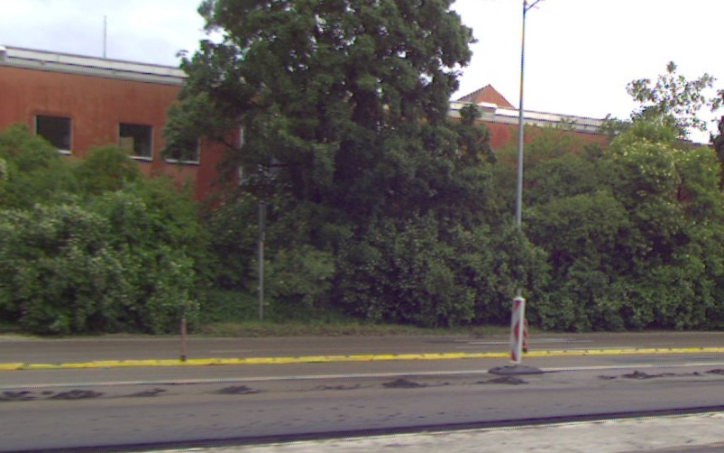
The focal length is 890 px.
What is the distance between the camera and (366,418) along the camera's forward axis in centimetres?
945

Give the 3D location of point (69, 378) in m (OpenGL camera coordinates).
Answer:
(-3.92, -2.01, -12.66)

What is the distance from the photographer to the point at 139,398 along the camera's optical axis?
1076 centimetres

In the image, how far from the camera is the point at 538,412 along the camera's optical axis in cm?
1001

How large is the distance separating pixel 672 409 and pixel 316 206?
1570 centimetres

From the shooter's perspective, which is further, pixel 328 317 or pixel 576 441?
pixel 328 317

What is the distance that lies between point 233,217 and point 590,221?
1081 cm

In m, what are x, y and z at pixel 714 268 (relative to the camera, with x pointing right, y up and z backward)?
(12.41, -1.37, -29.97)

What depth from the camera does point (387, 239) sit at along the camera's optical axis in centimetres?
2525

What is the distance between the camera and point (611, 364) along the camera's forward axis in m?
15.2

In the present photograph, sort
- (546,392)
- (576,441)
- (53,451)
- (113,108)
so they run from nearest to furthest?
(53,451) < (576,441) < (546,392) < (113,108)

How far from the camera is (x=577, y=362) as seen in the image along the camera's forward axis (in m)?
15.4

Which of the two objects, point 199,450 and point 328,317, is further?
point 328,317

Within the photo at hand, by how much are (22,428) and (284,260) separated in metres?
16.7

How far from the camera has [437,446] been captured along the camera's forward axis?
837 cm

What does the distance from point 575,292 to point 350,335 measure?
879 centimetres

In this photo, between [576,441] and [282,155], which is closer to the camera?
[576,441]

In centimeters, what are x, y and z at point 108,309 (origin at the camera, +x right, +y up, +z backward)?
(-602, -199, -2251)

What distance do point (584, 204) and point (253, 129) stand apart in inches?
405

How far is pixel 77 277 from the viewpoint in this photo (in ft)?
71.7

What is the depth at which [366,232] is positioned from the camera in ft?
83.0

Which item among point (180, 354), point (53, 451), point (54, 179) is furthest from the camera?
point (54, 179)

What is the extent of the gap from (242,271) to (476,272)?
6.74m
